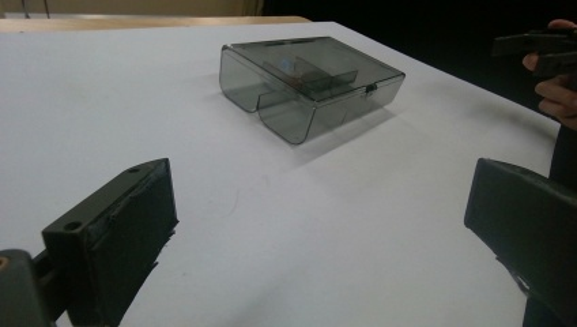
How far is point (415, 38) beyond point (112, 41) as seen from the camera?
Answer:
The range offset of point (415, 38) beyond point (112, 41) is 27.3 inches.
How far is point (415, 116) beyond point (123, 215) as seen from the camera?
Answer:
The range offset of point (415, 116) beyond point (123, 215) is 12.7 inches.
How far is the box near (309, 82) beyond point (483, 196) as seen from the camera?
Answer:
The range offset of the box near (309, 82) beyond point (483, 196) is 7.0 inches.
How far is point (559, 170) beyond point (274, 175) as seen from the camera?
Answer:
The range offset of point (559, 170) beyond point (274, 175) is 4.8 inches.
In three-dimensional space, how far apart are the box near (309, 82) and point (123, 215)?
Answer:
A string stretched from the box near (309, 82) to point (123, 215) would measure 8.8 inches.
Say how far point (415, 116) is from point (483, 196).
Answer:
Point (483, 196) lies at a distance from point (415, 116) of about 13.0 inches.
